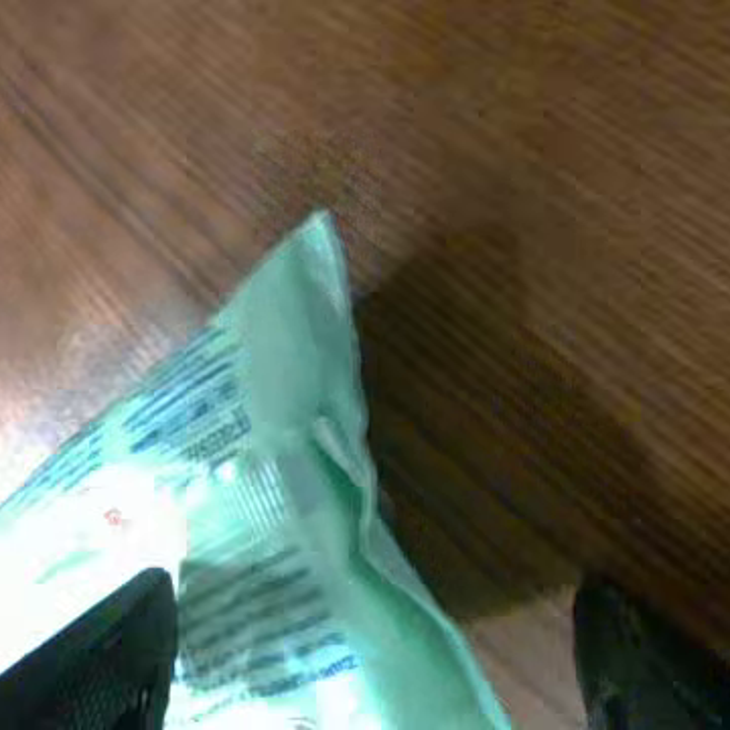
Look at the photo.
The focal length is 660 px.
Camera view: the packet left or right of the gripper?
Left

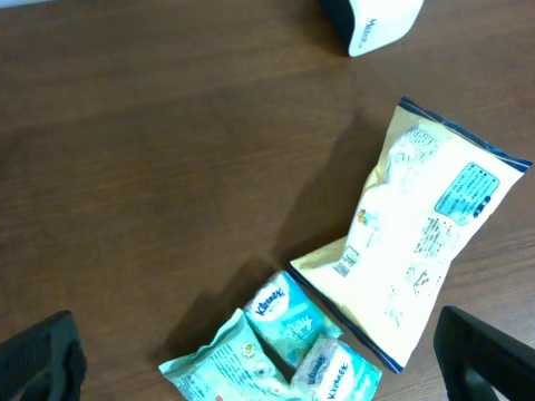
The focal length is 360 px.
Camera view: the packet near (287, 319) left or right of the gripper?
Right

